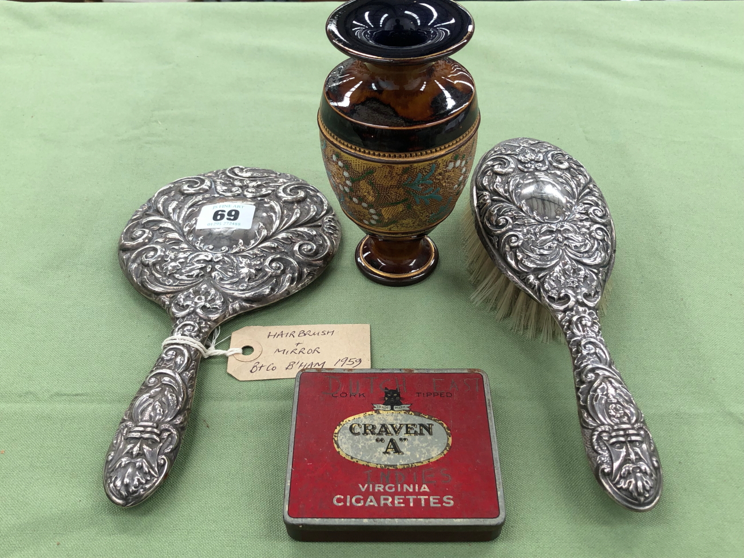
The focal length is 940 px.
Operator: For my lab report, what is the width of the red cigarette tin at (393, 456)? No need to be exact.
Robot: about 0.09 metres
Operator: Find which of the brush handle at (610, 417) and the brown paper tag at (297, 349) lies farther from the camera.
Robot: the brown paper tag
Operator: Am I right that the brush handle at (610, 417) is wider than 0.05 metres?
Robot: no
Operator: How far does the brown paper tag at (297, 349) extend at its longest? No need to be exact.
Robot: about 0.07 metres
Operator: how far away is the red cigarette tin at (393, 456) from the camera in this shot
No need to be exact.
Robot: about 0.39 metres
